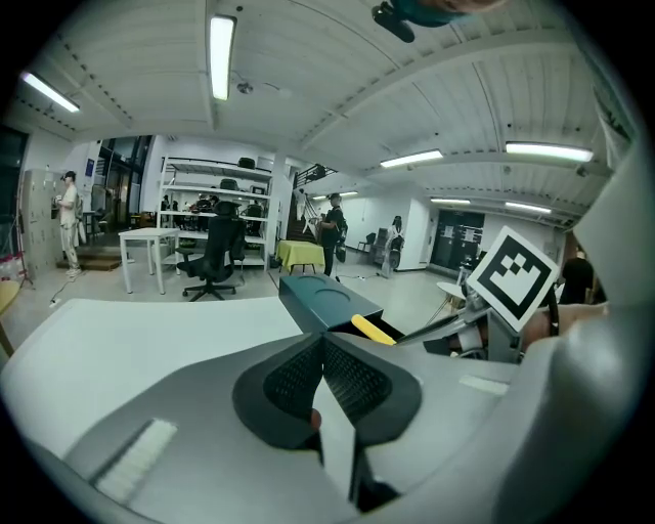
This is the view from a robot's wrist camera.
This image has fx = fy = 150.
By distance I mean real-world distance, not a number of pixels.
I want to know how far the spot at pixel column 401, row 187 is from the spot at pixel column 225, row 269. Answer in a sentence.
I get 5.16 meters.
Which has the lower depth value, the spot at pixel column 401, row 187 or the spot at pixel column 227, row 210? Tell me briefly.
the spot at pixel column 227, row 210
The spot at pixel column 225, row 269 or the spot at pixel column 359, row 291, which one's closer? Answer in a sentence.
It's the spot at pixel column 225, row 269.
